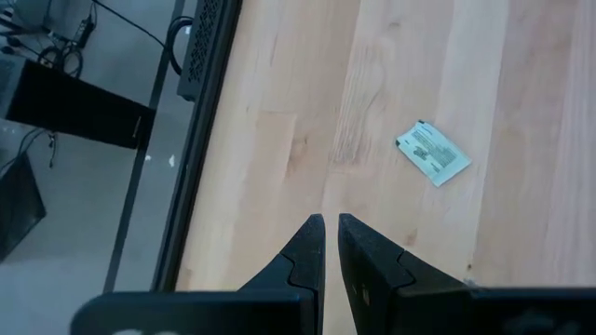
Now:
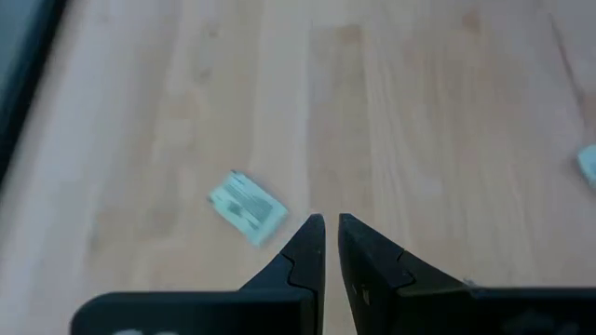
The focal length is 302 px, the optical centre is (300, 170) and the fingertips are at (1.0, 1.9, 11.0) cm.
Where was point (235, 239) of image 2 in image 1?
[417, 179]
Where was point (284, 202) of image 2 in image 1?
[467, 153]
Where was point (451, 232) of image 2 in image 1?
out of view
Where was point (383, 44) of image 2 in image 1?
out of view
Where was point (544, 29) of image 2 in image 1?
out of view
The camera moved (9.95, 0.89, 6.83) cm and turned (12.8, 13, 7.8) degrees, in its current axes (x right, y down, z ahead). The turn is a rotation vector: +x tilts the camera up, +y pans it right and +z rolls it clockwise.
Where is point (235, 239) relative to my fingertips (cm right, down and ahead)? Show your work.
Match in image 1: (417, 179)
Lens distortion: small
Corrected for the turn = (417, 179) rotated by (-12.8, -13, -7.8) degrees = (350, 234)
Shift in x = 350 − 235 = 115 px
Pixels from centre = 350 − 300 = 50 px
Depth = (focal length × move right − pixels from centre × move ahead) / shift = (302 × 9.95 − 50 × 6.83) / 115 = (3004.9 − 341.5) / 115 = 2663.4 / 115 = 23.2 cm
Right of the camera = (x − centre x) × depth / focal length = (235 − 300) × 23.2 / 302 = -5.0 cm
Down from the camera = (y − centre y) × depth / focal length = (239 − 170) × 23.2 / 302 = 5.3 cm
Offset = (right, down, depth) − fingertips = (-5.0, 5.3, 23.2) − (1.0, 1.9, 11.0) = (-6.0, 3.4, 12.2) cm
Would closing now pinch that exact spot? no
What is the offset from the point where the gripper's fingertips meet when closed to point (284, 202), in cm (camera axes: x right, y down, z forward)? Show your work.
Match in image 1: (467, 153)
Lens distortion: small
Corrected for the turn = (467, 153) rotated by (-12.8, -13, -7.8) degrees = (388, 203)
Shift in x = 388 − 284 = 104 px
Pixels from centre = 388 − 300 = 88 px
Depth = (focal length × move right − pixels from centre × move ahead) / shift = (302 × 9.95 − 88 × 6.83) / 104 = (3004.9 − 601.04) / 104 = 2403.86 / 104 = 23.1 cm
Right of the camera = (x − centre x) × depth / focal length = (284 − 300) × 23.1 / 302 = -1.2 cm
Down from the camera = (y − centre y) × depth / focal length = (202 − 170) × 23.1 / 302 = 2.4 cm
Offset = (right, down, depth) − fingertips = (-1.2, 2.4, 23.1) − (1.0, 1.9, 11.0) = (-2.2, 0.5, 12.1) cm
Would closing now pinch that exact spot? no
